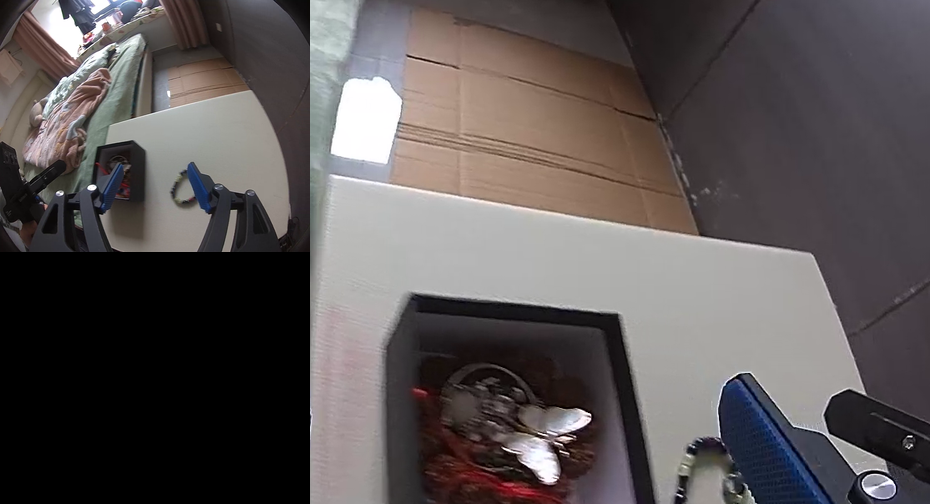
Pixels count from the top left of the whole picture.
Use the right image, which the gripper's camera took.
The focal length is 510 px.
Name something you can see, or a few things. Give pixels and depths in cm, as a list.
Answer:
- butterfly ornament (553, 436): 22.3 cm
- black box (632, 411): 23.3 cm

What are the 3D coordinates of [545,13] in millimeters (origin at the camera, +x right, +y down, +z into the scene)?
(-208, -746, 1474)

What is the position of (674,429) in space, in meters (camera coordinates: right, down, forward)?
(0.037, 0.110, 0.307)

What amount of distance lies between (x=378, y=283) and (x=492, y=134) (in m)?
0.84

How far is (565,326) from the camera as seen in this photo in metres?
0.24

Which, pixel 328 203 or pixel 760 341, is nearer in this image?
pixel 328 203

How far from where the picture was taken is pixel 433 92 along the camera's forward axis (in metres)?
1.02

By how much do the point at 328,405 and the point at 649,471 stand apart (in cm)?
15.1

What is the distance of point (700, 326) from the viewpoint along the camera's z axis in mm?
369

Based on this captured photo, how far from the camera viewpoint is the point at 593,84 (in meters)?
1.36

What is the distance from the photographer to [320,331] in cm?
21.9

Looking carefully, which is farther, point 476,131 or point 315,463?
point 476,131

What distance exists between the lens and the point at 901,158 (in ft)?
2.56

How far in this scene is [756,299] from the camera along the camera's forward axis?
421mm

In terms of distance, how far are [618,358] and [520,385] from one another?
0.160 feet

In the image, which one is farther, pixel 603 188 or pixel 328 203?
pixel 603 188

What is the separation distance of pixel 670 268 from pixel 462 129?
29.90 inches

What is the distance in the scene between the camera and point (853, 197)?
86.2 centimetres
